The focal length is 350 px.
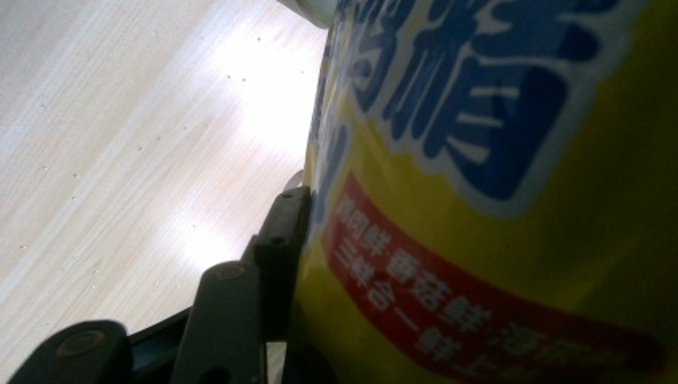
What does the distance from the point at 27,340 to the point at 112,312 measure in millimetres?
61

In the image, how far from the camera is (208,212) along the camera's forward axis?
30.9 cm

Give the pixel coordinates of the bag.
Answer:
(494, 184)

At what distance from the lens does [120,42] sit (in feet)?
0.513

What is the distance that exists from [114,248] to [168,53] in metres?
0.146

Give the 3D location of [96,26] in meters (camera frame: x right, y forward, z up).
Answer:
(-0.101, 0.144, 0.069)

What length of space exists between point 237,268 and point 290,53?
0.698ft

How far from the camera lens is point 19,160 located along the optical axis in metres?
0.155

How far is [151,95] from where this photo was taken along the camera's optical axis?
7.34 inches

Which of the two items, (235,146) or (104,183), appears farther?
(235,146)

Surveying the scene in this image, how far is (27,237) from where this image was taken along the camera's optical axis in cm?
18.3

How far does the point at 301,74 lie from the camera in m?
0.282

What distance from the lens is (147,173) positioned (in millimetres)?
221

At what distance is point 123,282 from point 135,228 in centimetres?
6.4

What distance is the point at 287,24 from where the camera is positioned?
233 mm

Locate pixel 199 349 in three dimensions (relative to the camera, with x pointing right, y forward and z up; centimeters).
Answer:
(-2.3, 5.8, -2.6)

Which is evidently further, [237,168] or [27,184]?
[237,168]

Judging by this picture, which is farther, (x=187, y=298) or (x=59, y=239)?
(x=187, y=298)
